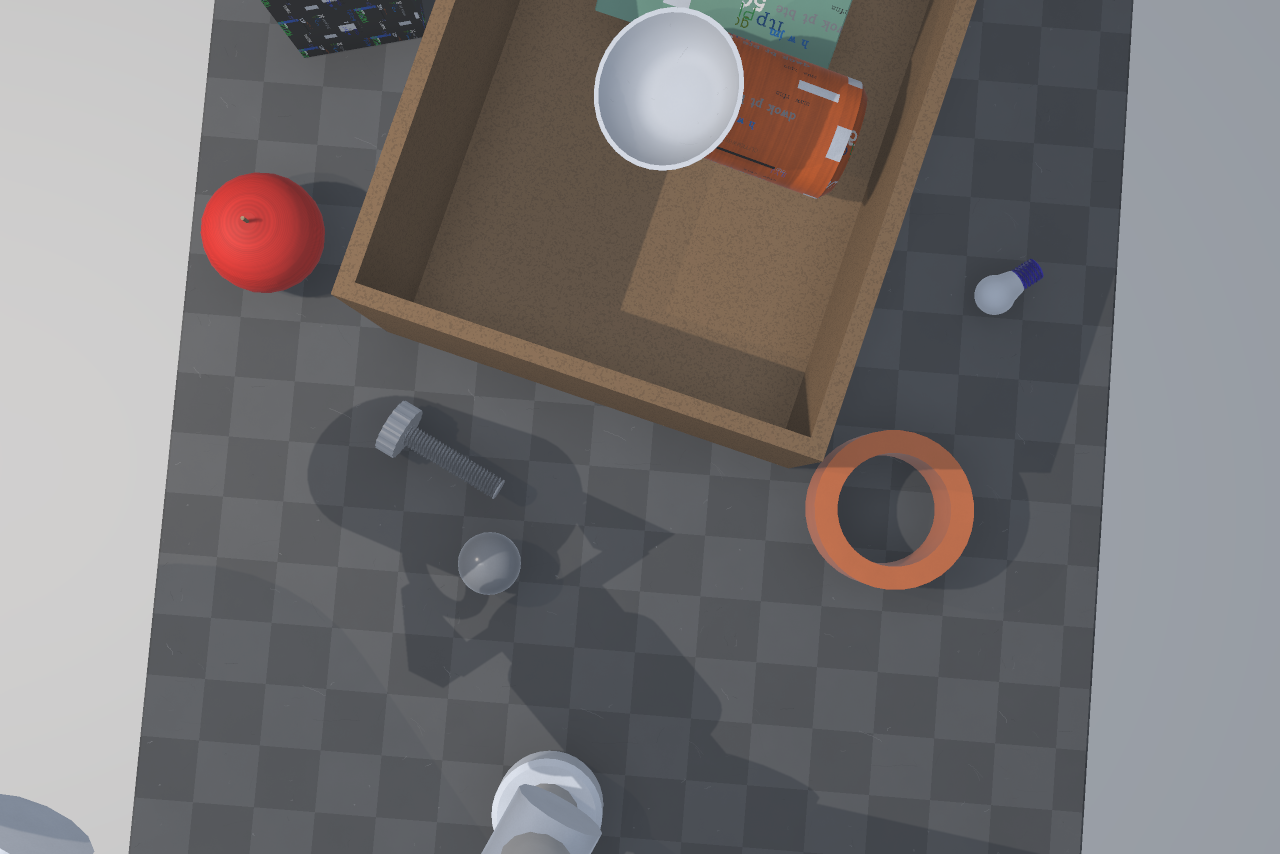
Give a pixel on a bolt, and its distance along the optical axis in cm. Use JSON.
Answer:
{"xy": [430, 448], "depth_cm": 88.3}

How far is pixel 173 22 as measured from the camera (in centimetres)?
168.7

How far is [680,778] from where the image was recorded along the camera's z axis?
89.8cm

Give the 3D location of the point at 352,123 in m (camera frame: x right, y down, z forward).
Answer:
(-0.206, -0.217, 0.923)

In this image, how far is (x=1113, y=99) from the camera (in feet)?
3.033

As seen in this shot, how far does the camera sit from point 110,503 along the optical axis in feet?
5.422

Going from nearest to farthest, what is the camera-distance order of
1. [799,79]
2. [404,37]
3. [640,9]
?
[799,79]
[640,9]
[404,37]

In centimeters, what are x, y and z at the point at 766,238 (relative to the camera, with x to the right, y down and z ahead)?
(9.0, -13.4, 91.6)

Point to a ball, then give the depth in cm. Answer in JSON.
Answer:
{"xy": [489, 563], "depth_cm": 86.3}

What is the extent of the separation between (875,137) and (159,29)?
1.150m

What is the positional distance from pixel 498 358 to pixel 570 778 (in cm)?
28.8

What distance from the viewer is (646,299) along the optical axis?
913 millimetres

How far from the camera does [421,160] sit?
802 mm

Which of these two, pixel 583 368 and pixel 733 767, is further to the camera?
pixel 733 767

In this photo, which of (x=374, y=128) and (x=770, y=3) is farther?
(x=374, y=128)

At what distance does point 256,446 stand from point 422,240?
0.623 feet

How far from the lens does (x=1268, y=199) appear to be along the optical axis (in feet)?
5.499

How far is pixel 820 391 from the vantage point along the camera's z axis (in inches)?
30.38

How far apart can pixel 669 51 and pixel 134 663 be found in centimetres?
120.1
